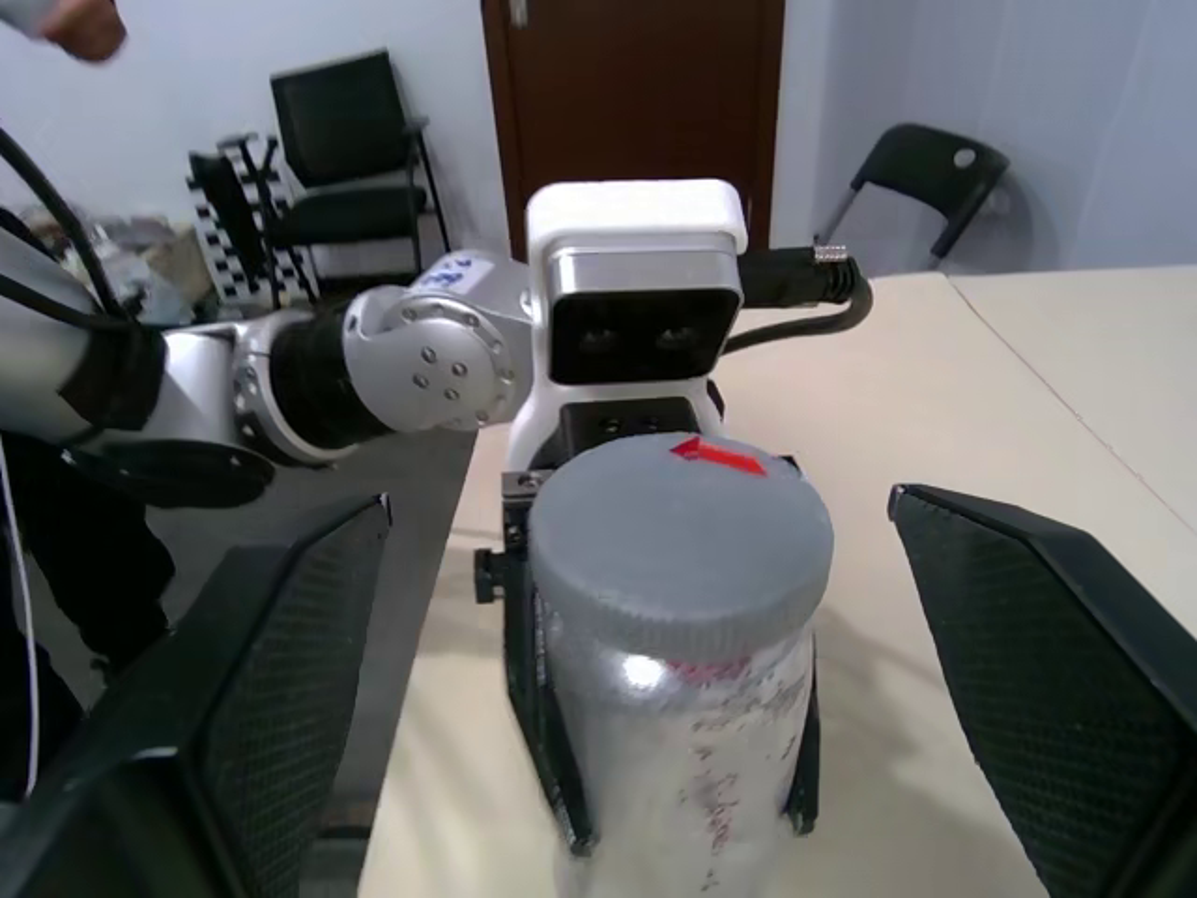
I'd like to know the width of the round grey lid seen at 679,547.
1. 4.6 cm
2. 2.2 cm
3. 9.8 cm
1. 4.6 cm

